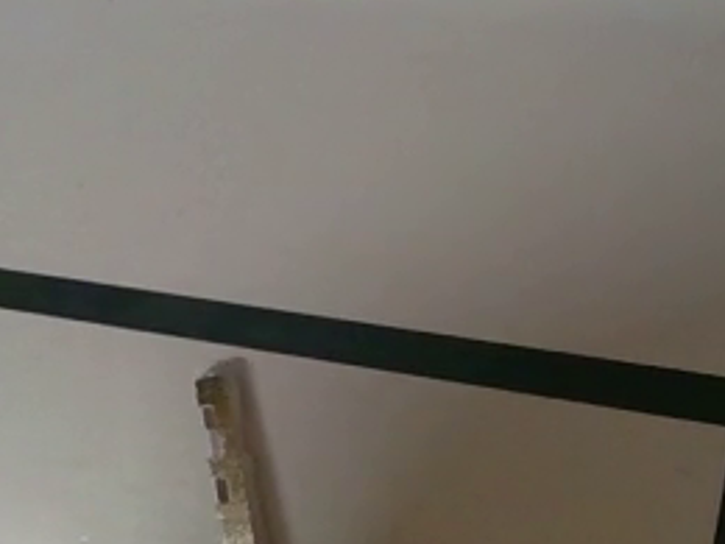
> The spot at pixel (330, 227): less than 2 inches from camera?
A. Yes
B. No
B
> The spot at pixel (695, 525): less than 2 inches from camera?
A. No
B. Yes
A
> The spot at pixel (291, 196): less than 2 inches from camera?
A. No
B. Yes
A
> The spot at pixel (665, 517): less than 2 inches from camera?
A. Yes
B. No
B
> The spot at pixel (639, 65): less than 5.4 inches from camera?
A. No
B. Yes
B
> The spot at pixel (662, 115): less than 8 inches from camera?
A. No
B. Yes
B
